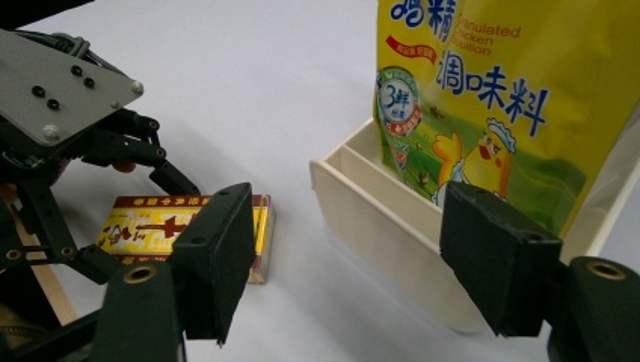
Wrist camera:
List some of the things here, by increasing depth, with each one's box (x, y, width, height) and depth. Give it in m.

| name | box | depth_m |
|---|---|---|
| yellow seasoning bag | [373, 0, 267, 237] | 0.119 |
| white plastic storage box | [309, 119, 331, 213] | 0.152 |
| yellow red small box | [97, 195, 178, 89] | 0.231 |

